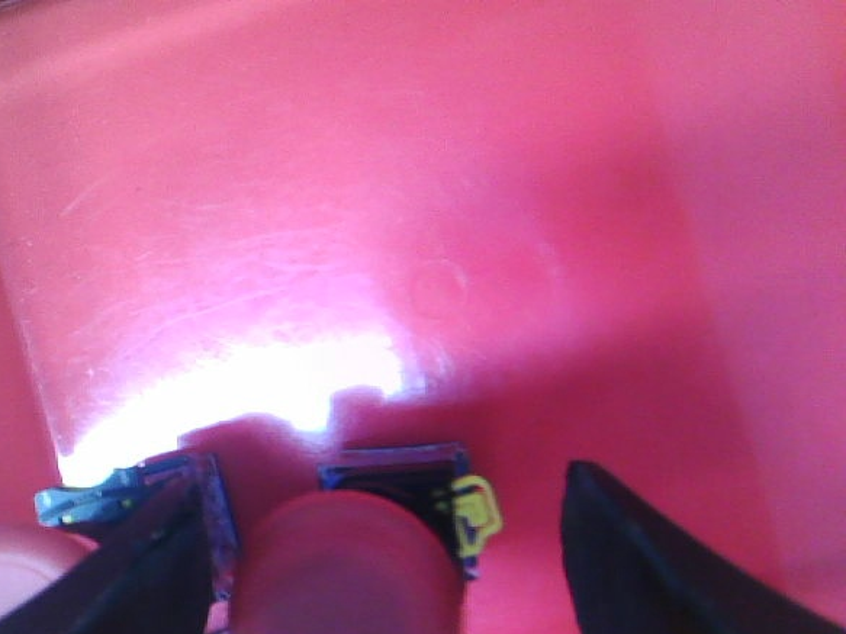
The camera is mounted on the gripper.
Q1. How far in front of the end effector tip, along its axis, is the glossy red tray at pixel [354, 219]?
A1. 8.9cm

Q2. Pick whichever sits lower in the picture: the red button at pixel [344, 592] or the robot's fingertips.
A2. the red button at pixel [344, 592]

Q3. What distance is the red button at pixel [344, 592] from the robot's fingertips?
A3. 1.3cm

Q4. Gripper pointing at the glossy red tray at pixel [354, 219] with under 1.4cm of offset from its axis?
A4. no

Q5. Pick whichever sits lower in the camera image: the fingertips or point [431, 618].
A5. point [431, 618]

